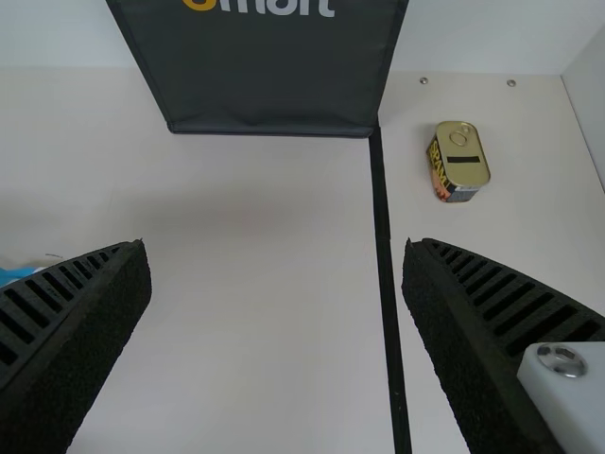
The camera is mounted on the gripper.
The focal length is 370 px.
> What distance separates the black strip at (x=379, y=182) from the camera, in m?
0.501 m.
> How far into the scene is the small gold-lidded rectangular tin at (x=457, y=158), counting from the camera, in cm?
46.5 cm.
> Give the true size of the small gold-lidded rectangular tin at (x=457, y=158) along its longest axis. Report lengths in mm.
106 mm.
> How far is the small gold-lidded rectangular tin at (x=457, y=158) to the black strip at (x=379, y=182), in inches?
4.0 in.
